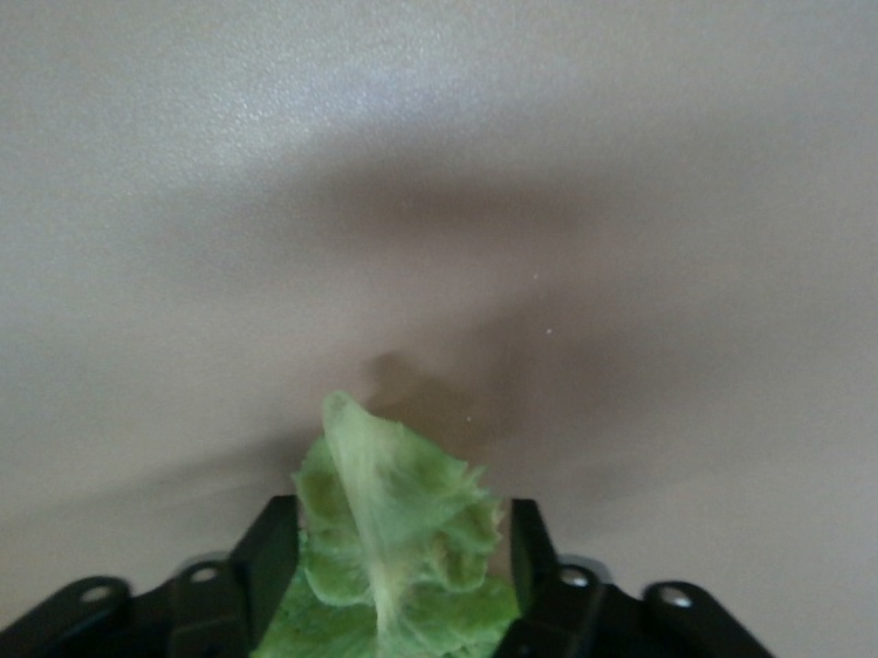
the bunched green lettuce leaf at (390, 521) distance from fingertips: 2.6 cm
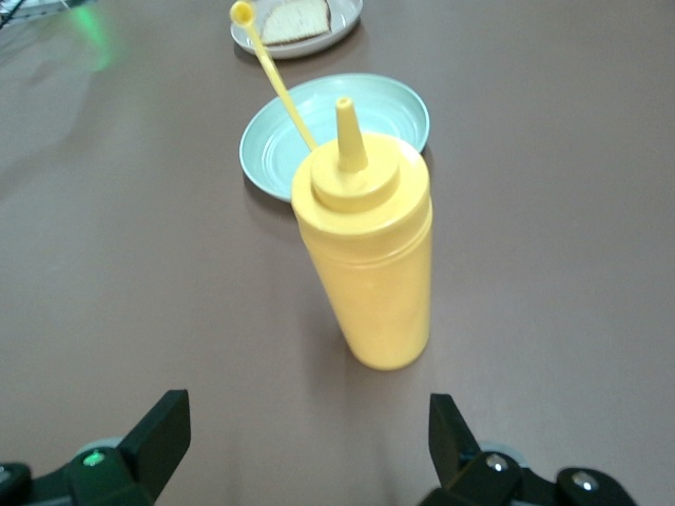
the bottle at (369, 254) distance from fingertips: 6.4 cm
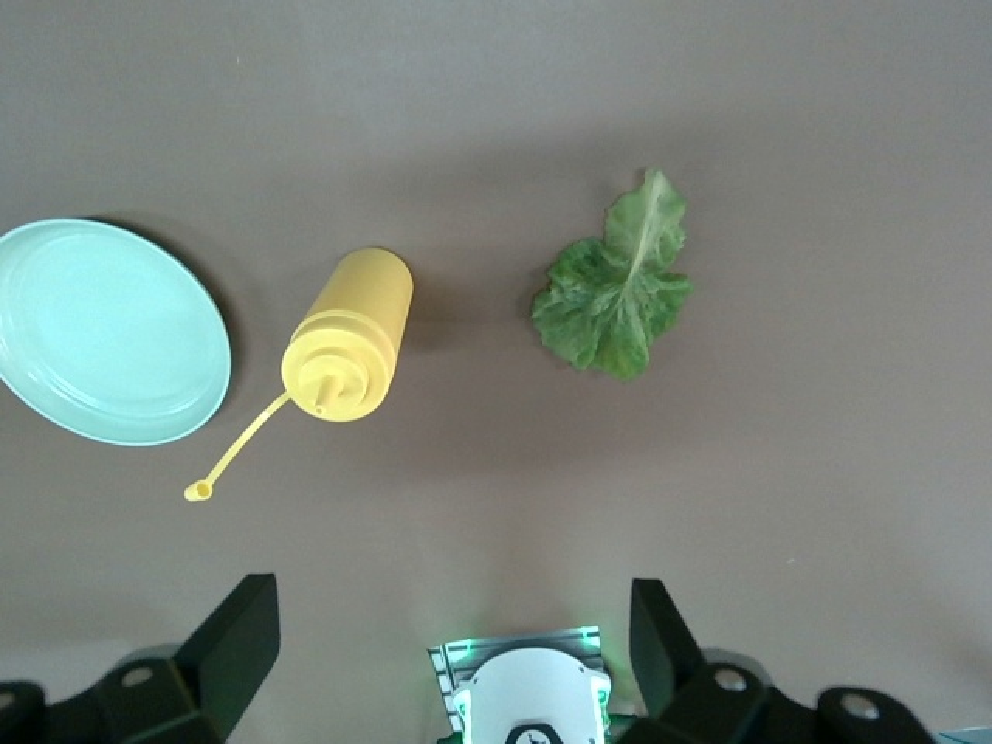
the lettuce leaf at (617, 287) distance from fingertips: 35.3 cm
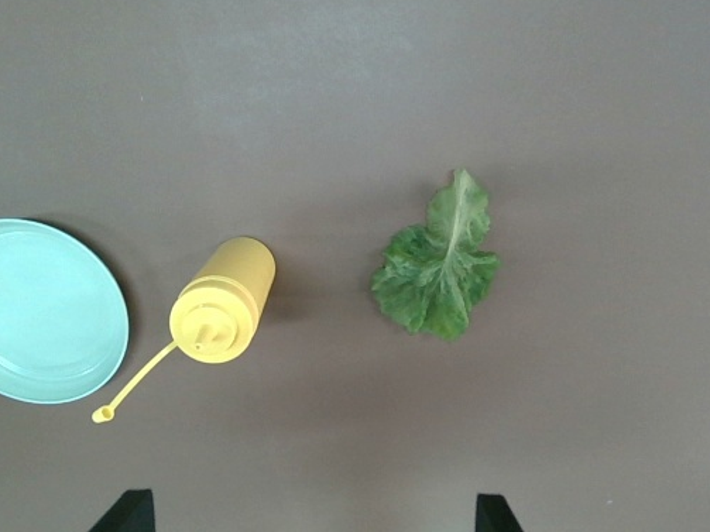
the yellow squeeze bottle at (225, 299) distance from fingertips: 25.7 cm
